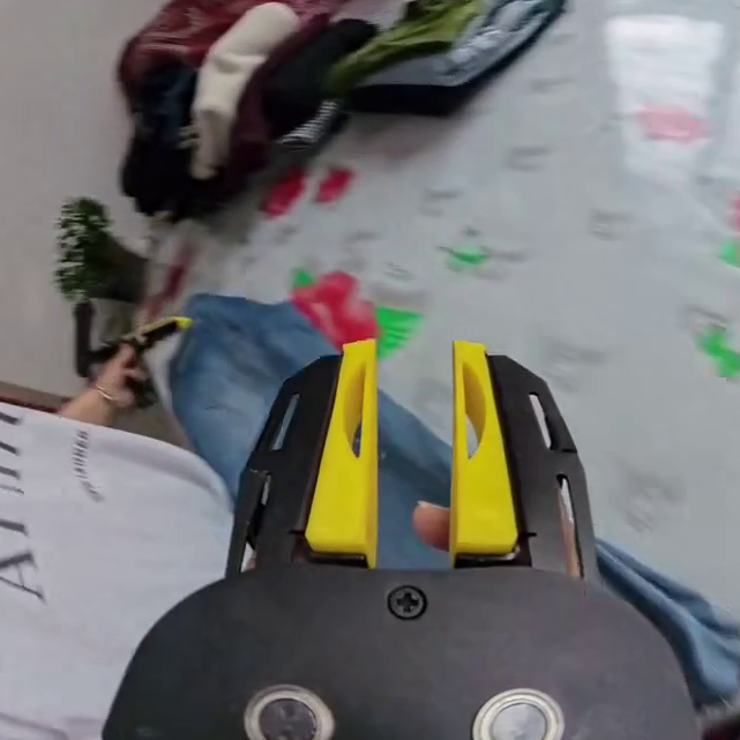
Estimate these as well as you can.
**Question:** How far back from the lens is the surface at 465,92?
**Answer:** ~33.1 cm

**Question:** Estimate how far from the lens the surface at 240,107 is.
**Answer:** ~45.6 cm

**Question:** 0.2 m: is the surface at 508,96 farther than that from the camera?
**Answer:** yes

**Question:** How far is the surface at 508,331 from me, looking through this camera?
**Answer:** ~26.6 cm

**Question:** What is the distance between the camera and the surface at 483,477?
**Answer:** ~7.0 cm

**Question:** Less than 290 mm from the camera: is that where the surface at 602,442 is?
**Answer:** yes

